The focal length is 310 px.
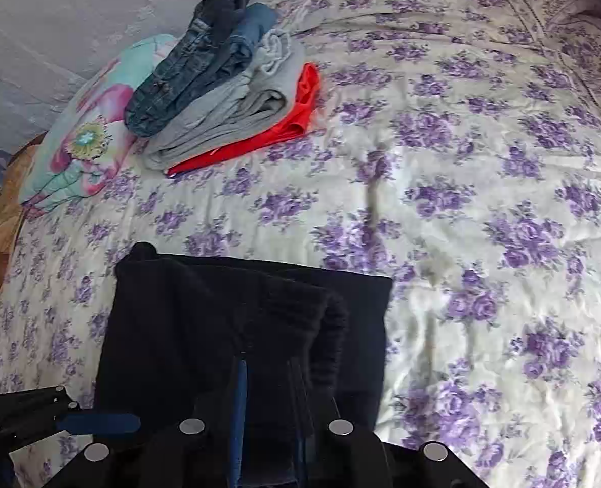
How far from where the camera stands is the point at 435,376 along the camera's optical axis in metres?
0.19

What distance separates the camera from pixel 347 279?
0.24 m

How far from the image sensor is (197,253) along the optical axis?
13.05 inches

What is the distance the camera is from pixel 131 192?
17.80 inches

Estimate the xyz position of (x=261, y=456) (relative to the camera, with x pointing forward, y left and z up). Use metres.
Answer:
(0.140, 0.019, -0.115)

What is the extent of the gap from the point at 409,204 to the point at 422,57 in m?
0.28

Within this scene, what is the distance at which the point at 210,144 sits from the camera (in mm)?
385

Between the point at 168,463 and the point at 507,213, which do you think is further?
the point at 507,213

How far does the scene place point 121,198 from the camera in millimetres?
452

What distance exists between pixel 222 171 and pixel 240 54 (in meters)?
0.16

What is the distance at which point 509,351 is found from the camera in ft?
0.59

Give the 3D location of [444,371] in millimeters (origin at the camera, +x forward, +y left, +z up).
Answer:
(190, -105, -86)

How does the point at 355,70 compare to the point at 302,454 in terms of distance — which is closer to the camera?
the point at 302,454

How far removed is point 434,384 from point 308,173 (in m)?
0.24

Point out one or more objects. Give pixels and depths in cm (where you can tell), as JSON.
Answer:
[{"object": "folded floral quilt", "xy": [85, 146], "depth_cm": 43.1}, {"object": "pants", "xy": [171, 328]}]

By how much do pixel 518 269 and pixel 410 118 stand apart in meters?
0.20

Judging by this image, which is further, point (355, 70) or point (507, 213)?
point (355, 70)

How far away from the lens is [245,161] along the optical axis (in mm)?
376
